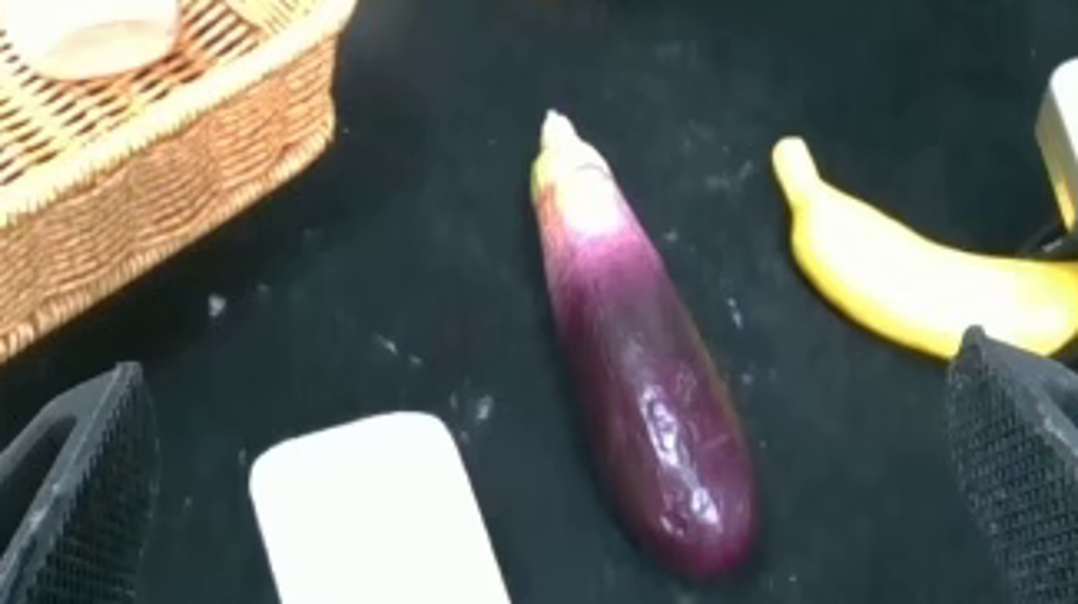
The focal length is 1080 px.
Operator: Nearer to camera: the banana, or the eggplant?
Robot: the eggplant
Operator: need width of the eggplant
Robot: about 4.1 cm
